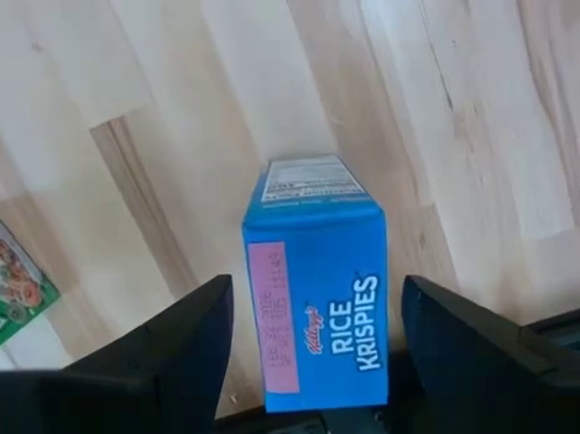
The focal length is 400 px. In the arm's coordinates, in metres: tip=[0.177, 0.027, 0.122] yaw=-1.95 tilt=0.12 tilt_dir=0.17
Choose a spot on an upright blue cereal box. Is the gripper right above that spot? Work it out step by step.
Upright blue cereal box: pixel (314, 297)
Spot straight below the gripper: (320, 275)
Gap right in the picture ≈ -0.002 m
Gap up in the picture ≈ -0.007 m
Picture right, in the arm's axes = (cos(yaw), sin(yaw)) = (cos(-1.95), sin(-1.95)) = (-0.370, -0.929)
Picture up, in the arm's axes = (-sin(yaw), cos(yaw)) = (0.929, -0.370)
Move = gap right · picture right + gap up · picture up = -0.002 · (-0.370, -0.929) + (-0.007) · (0.929, -0.370) = (-0.006, 0.004) m
Goal = tip + move = (0.177, 0.027) + (-0.006, 0.004) = (0.171, 0.031) m
Distance to move = √((-0.006)² + 0.004²) = 0.007 m
Lined up (within 0.02 m)? 0.007 < 0.02, so yes
